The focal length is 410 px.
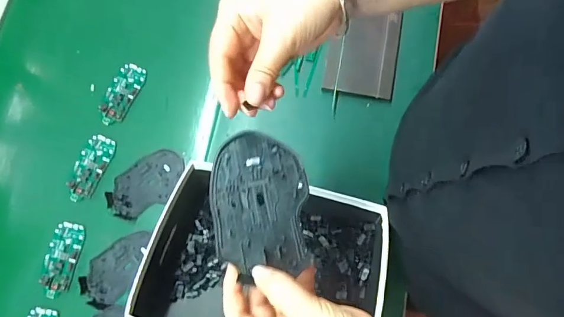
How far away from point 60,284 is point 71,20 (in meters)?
0.471

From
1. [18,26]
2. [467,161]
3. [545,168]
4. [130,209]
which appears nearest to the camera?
[545,168]

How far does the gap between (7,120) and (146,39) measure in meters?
0.286

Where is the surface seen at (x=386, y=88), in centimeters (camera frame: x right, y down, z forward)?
(14.7, -9.9, 57.0)

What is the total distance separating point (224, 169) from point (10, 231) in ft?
1.982

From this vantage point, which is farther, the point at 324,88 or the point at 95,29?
the point at 95,29

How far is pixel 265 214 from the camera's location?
0.315 meters

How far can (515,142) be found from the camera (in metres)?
0.206

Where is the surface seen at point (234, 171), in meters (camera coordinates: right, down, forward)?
(-0.038, 0.010, 0.320)

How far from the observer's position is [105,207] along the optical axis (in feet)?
1.869

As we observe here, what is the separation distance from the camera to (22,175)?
0.739 m

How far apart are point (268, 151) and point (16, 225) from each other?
63.0 centimetres

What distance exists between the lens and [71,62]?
2.517 ft

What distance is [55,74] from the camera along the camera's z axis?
76.2 cm

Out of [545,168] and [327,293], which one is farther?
[327,293]

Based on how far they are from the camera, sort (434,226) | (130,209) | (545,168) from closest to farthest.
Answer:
1. (545,168)
2. (434,226)
3. (130,209)

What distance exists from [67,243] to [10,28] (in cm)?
40.5

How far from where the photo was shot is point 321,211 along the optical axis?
0.527 metres

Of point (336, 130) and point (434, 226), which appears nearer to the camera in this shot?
point (434, 226)

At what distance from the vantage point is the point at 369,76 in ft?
2.062

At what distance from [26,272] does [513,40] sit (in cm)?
81.0

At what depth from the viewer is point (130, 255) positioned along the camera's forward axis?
550 millimetres

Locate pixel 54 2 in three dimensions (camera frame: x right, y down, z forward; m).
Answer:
(-0.400, -0.274, 0.711)
